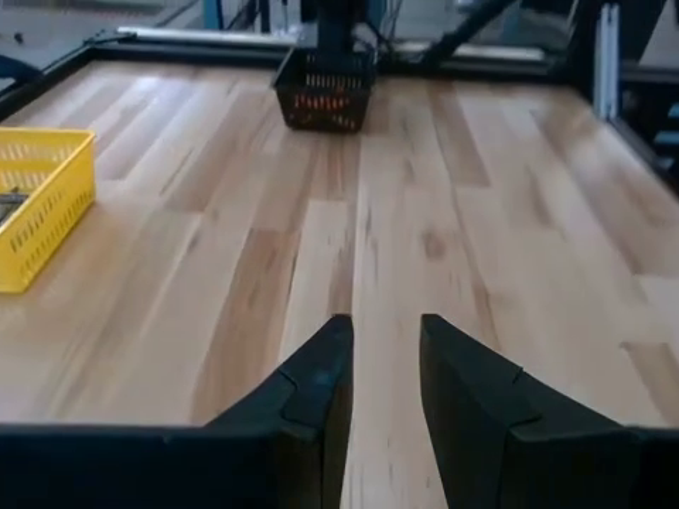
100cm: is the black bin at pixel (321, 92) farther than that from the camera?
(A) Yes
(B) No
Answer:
B
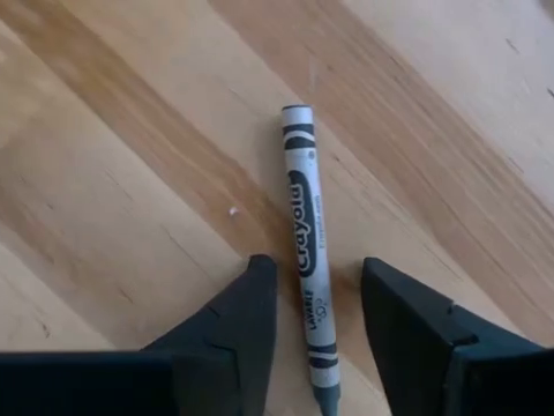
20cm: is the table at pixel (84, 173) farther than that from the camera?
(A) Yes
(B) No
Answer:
B
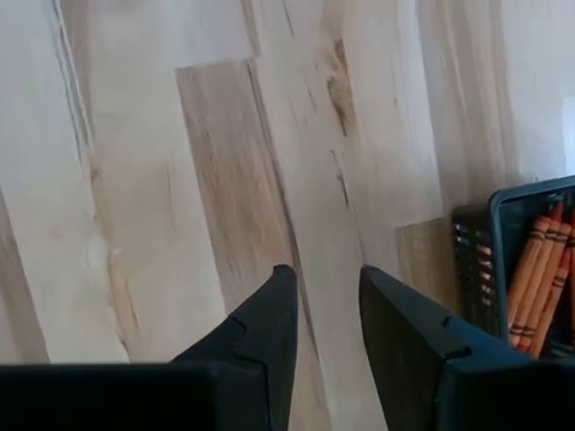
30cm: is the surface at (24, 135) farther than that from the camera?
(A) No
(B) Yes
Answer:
A
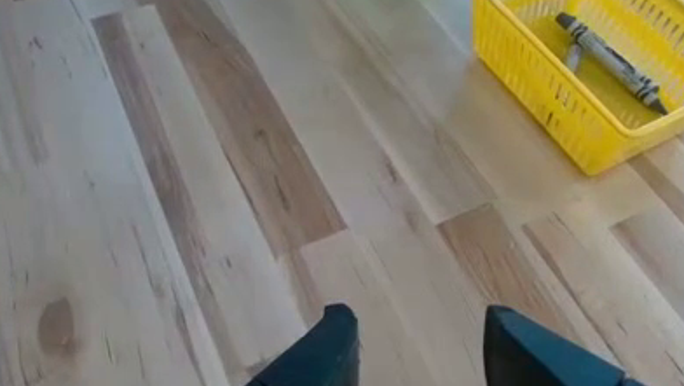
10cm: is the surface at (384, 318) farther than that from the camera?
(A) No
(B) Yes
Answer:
B
